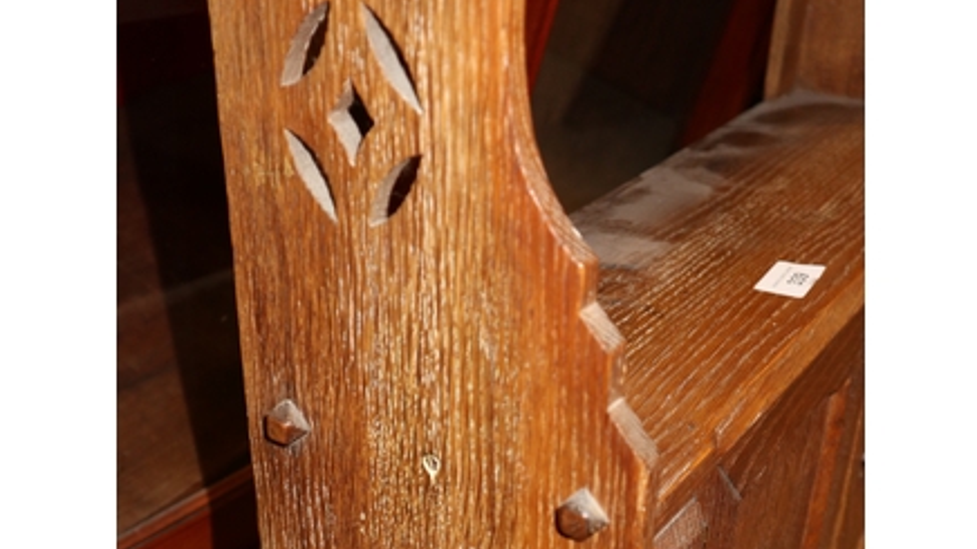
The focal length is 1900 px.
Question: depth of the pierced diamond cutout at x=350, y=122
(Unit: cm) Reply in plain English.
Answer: From the viewpoint of this photo, the pierced diamond cutout at x=350, y=122 is 80.5 cm away.

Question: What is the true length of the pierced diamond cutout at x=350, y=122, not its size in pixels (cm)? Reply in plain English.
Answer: The longest side of the pierced diamond cutout at x=350, y=122 is approximately 3.5 cm.

